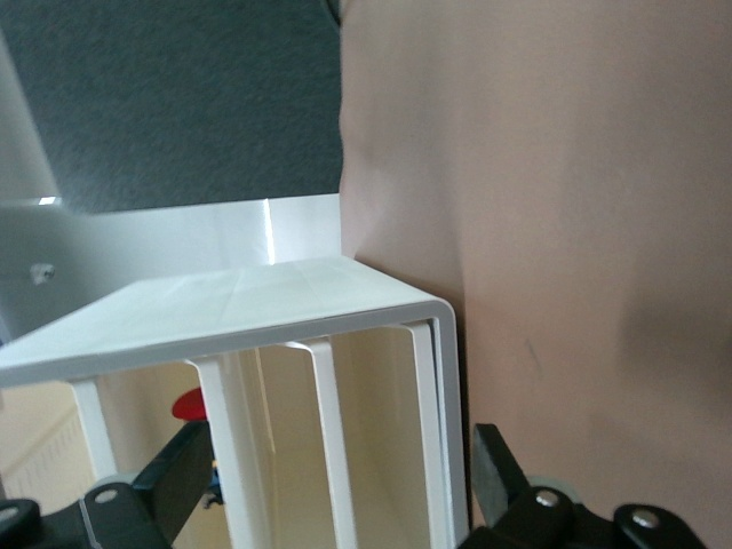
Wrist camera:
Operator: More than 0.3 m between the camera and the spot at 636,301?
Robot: no
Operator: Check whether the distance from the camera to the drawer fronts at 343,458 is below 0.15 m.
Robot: no
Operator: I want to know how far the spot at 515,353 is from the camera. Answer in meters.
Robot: 0.227 m
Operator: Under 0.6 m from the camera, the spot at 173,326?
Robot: yes
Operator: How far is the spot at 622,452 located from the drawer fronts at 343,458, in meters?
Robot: 0.172 m
